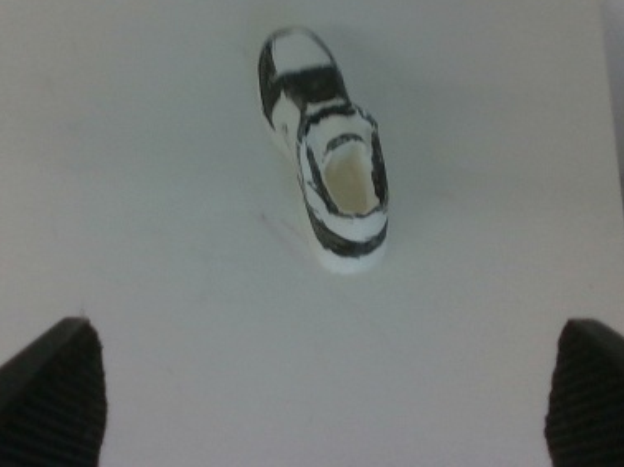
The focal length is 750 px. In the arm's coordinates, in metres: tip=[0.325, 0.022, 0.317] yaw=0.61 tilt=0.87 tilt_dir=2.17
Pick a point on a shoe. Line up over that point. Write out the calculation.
Shoe: at (326, 144)
Spot straight below the gripper: below the image
Gap right in the image ≈ 0.016 m
Gap up in the image ≈ 0.183 m
Image right, in the arm's axes = (cos(yaw), sin(yaw)) = (cos(0.61), sin(0.61)) = (0.820, 0.573)
Image up, in the arm's axes = (-sin(yaw), cos(yaw)) = (-0.573, 0.820)
Move = gap right × image right + gap up × image up = 0.016 × (0.820, 0.573) + 0.183 × (-0.573, 0.820) = (-0.092, 0.159) m
Target = tip + move = (0.325, 0.022) + (-0.092, 0.159) = (0.233, 0.181) m
Length of the move = √((-0.092)² + 0.159²) = 0.184 m
Lined up to begin with (within 0.02 m)? 0.184 ≥ 0.02, so no
